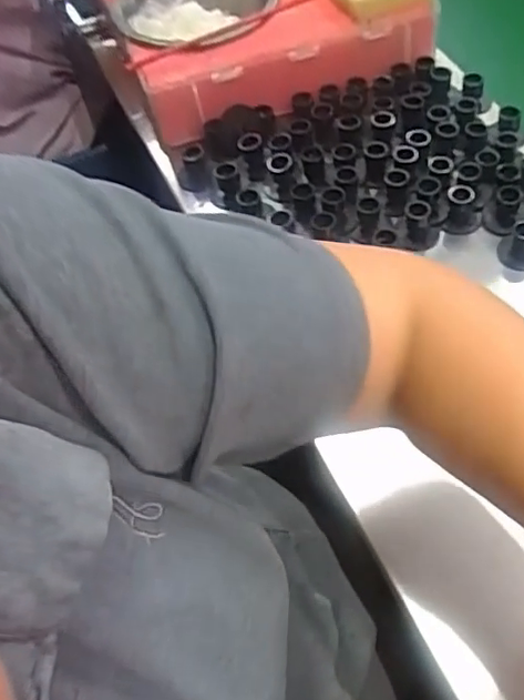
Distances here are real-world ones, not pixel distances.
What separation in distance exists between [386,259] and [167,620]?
18.8 centimetres

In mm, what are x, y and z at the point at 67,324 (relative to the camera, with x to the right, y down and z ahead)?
(-57, -4, 210)

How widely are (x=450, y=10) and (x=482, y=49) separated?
84mm

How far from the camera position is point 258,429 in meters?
0.26

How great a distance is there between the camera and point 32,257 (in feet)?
0.68

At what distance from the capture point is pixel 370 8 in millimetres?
635

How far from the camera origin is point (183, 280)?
0.780 feet

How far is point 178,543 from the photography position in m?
0.27

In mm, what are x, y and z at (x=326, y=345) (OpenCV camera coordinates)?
(28, 1, 257)

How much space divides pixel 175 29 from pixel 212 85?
0.10m

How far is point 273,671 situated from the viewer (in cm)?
29.5

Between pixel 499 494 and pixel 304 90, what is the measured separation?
0.48m

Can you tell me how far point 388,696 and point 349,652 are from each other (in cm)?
6.8

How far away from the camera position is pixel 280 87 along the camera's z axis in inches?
25.46

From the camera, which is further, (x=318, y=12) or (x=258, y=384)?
(x=318, y=12)

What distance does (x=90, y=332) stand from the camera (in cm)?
21.5

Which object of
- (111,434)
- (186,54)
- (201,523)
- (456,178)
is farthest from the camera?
(186,54)

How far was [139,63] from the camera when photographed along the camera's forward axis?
657 millimetres

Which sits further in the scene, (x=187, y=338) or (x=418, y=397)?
(x=418, y=397)

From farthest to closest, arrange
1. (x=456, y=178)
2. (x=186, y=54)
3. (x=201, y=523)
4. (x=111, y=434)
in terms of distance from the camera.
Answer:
(x=186, y=54) > (x=456, y=178) > (x=201, y=523) > (x=111, y=434)

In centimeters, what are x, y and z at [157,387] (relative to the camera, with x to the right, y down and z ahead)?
(-3.5, 1.6, 23.0)

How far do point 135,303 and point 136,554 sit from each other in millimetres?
96

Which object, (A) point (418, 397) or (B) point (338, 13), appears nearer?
(A) point (418, 397)
